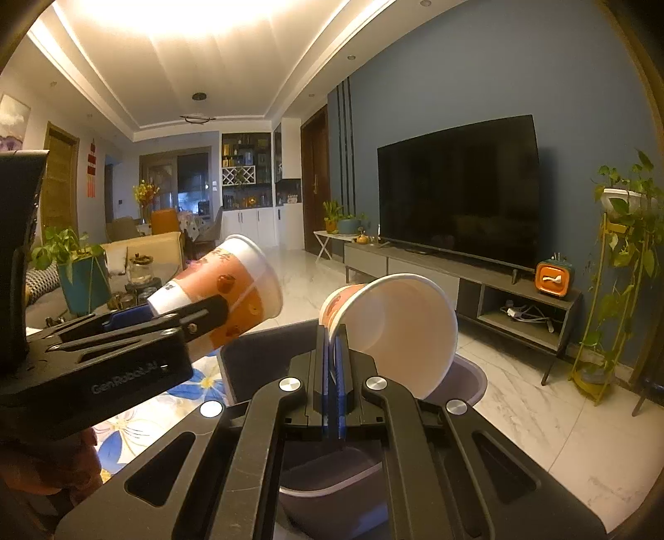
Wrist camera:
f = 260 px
The image puts the spot at pixel (302, 112) at a depth of 12.5 feet.
Of the spot at pixel (497, 369) and the low cabinet at (490, 299), the camera is farther from the low cabinet at (490, 299).
The range from the camera to the spot at pixel (276, 108) is 12.6 feet.
